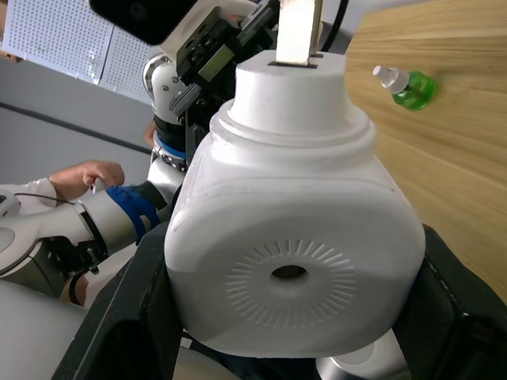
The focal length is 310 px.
Query: Which do you think is wider in real life, the white cap near (x=394, y=78) or the green bottle?
Result: green bottle
Query: How should the green bottle near (x=413, y=89) be displaced, using the camera's left/right, up/down and forward/back directions, so that it sits where the white cap near (x=394, y=78) is? (Unit: centimeters) Round it.
Result: 3 to the left; 1 up; 1 back
